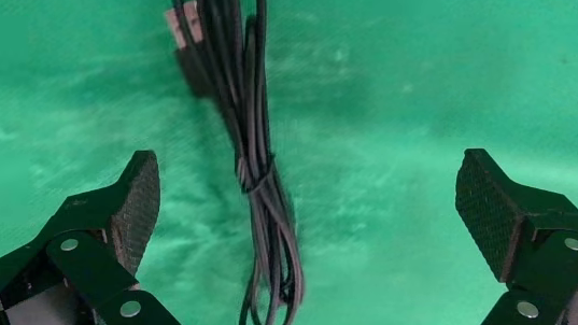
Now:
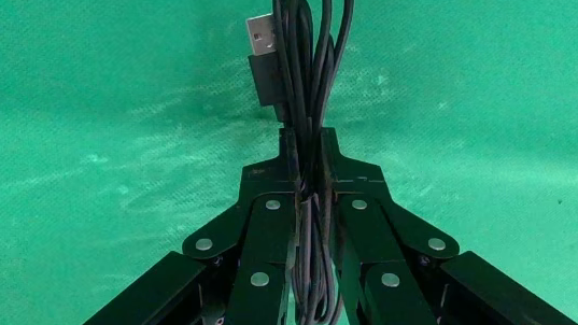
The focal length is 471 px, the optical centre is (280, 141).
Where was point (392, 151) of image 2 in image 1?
[347, 136]
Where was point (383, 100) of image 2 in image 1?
[341, 79]
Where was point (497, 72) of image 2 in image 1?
[471, 54]
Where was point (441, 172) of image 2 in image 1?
[400, 161]
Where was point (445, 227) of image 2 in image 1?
[400, 218]
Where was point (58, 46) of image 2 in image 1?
out of view
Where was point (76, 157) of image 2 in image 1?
out of view
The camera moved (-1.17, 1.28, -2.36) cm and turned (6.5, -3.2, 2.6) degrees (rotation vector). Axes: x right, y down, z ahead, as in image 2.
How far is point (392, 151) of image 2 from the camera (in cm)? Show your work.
Match in image 1: (347, 136)
Lens distortion: small
Corrected for the turn = (347, 136) rotated by (-6.5, 3.2, -2.6) degrees = (375, 186)
Parallax in y = 186 - 151 = 35 px
Pixels from centre = 186 - 141 = 45 px
Depth = (focal length × move down - pixels from centre × move ahead) / parallax = (471 × 1.28 - 45 × (-2.36)) / 35 = (602.88 - (-106.2)) / 35 = 709.08 / 35 = 20.3 cm
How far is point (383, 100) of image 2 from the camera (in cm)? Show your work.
Match in image 1: (341, 79)
Lens distortion: small
Corrected for the turn = (341, 79) rotated by (-6.5, 3.2, -2.6) degrees = (366, 129)
Parallax in y = 129 - 100 = 29 px
Pixels from centre = 129 - 141 = -12 px
Depth = (focal length × move down - pixels from centre × move ahead) / parallax = (471 × 1.28 - (-12) × (-2.36)) / 29 = (602.88 - 28.32) / 29 = 574.56 / 29 = 19.8 cm
